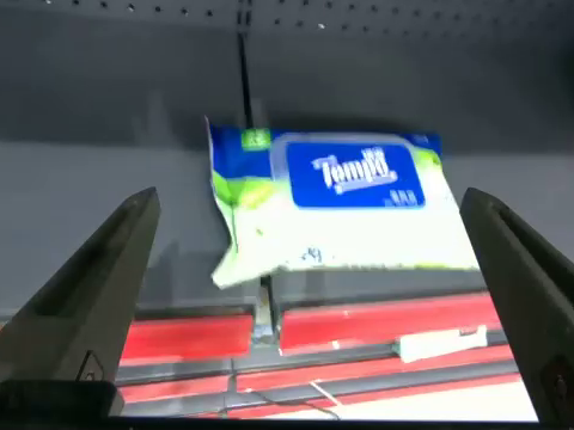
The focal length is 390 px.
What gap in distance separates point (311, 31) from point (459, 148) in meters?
0.196

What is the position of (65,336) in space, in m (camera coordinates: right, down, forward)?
(-0.040, 0.022, 0.069)

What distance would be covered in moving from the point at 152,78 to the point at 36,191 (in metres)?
0.144

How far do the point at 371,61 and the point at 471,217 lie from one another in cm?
35.0

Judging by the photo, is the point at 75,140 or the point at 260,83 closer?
the point at 75,140

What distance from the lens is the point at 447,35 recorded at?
439 millimetres

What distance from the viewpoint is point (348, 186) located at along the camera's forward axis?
0.270 meters

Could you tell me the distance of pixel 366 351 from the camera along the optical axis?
26.73 inches

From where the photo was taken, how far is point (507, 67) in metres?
0.463

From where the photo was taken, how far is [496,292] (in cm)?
10.3

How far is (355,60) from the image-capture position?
1.371 ft

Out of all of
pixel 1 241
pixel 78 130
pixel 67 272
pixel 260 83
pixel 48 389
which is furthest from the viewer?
pixel 260 83

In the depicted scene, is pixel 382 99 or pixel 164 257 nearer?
pixel 164 257

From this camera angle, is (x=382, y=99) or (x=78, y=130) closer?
(x=78, y=130)

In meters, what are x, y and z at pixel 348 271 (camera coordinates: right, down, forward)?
(0.047, 0.044, 0.301)

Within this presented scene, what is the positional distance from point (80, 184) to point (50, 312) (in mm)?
242

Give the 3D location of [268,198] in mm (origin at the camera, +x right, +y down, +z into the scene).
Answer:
(-13, -11, 261)

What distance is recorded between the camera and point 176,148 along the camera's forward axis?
0.321m

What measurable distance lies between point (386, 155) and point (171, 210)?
16.7cm

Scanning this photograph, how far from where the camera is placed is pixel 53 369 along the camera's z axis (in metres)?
0.063

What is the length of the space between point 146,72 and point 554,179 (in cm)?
41.4

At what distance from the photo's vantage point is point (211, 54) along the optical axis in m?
0.382

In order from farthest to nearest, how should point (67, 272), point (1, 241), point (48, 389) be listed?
1. point (1, 241)
2. point (67, 272)
3. point (48, 389)
